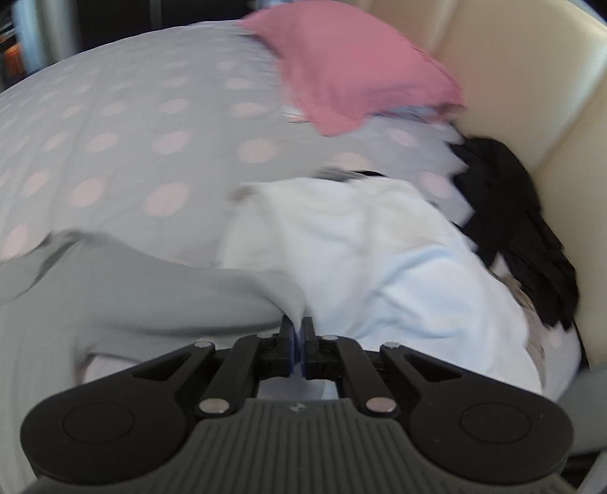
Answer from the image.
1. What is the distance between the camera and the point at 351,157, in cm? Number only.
52.7
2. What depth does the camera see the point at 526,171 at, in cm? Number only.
48.2
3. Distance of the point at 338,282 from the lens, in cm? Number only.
19.7
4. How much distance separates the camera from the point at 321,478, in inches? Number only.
1.4
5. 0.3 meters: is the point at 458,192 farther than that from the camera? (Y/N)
Y
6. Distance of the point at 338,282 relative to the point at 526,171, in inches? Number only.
24.1
